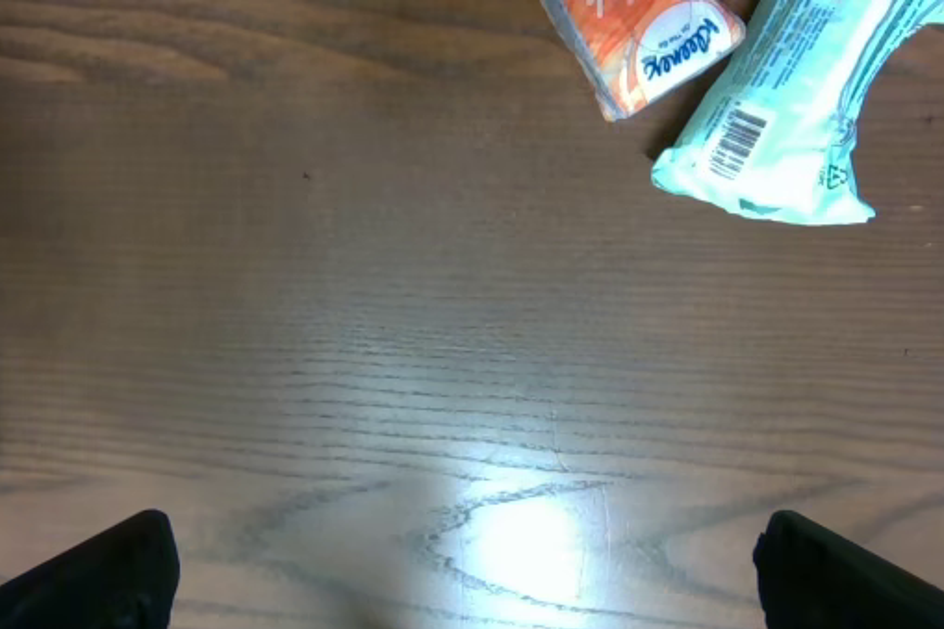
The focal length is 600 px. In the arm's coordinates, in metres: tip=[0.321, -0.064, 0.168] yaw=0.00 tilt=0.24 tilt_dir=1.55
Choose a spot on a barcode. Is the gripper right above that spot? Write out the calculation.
Barcode: at (742, 123)
Where the gripper would land: (456, 324)
Gap right in the image ~ 0.102 m
Gap up in the image ~ 0.083 m
Image right, in the arm's axes = (cos(yaw), sin(yaw)) = (cos(0.00), sin(0.00)) = (1.000, 0.000)
Image up, in the arm's axes = (-sin(yaw), cos(yaw)) = (0.000, 1.000)
Move = gap right * image right + gap up * image up = 0.102 * (1.000, 0.000) + 0.083 * (0.000, 1.000) = (0.102, 0.083) m
Target = tip + move = (0.321, -0.064) + (0.102, 0.083) = (0.423, 0.019) m
Length of the move = sqrt(0.102**2 + 0.083**2) = 0.132 m
Lined up (within 0.02 m)? 0.132 >= 0.02, so no
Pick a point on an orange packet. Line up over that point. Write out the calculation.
Orange packet: at (644, 43)
Where the gripper would land: (456, 324)
Gap right in the image ~ 0.064 m
Gap up in the image ~ 0.109 m
Image right, in the arm's axes = (cos(yaw), sin(yaw)) = (cos(0.00), sin(0.00)) = (1.000, 0.000)
Image up, in the arm's axes = (-sin(yaw), cos(yaw)) = (0.000, 1.000)
Move = gap right * image right + gap up * image up = 0.064 * (1.000, 0.000) + 0.109 * (0.000, 1.000) = (0.064, 0.109) m
Target = tip + move = (0.321, -0.064) + (0.064, 0.109) = (0.385, 0.045) m
Length of the move = sqrt(0.064**2 + 0.109**2) = 0.126 m
Lined up already (within 0.02 m)? 0.126 >= 0.02, so no
